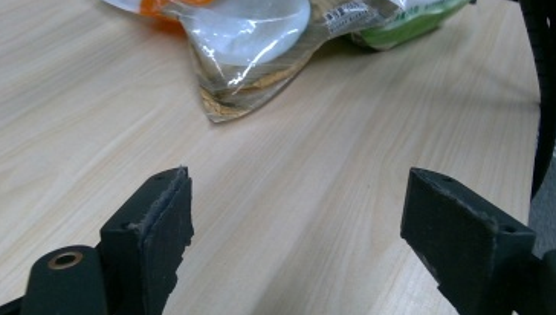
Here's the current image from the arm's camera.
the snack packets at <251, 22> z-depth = 0.226 m
